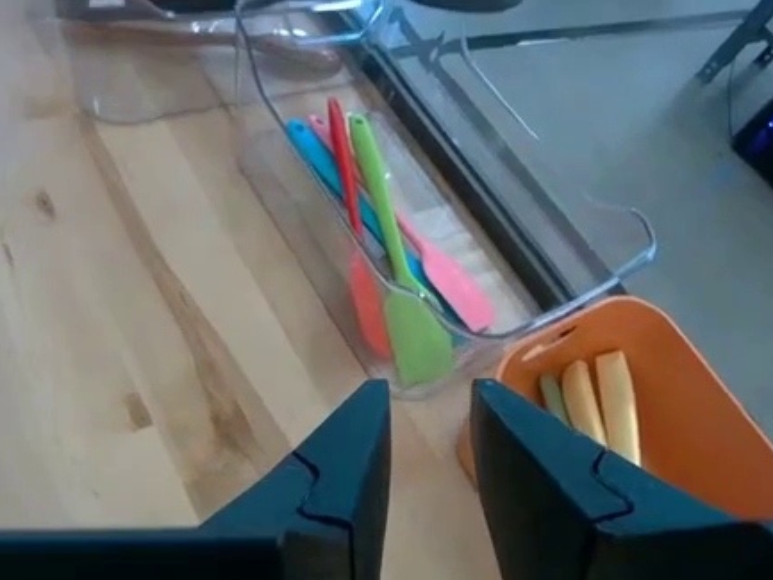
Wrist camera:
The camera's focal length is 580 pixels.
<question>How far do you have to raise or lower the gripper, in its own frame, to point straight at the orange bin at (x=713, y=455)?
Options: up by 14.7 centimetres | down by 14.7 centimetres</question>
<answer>down by 14.7 centimetres</answer>
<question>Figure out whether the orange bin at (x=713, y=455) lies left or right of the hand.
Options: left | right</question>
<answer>right</answer>
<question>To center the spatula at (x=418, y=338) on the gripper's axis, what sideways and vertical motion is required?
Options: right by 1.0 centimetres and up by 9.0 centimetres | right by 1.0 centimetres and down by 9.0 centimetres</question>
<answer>right by 1.0 centimetres and down by 9.0 centimetres</answer>
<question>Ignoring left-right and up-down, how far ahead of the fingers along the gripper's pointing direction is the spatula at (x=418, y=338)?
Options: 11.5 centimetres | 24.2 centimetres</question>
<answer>24.2 centimetres</answer>
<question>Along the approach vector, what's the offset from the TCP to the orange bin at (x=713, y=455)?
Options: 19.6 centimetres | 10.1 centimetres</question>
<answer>19.6 centimetres</answer>
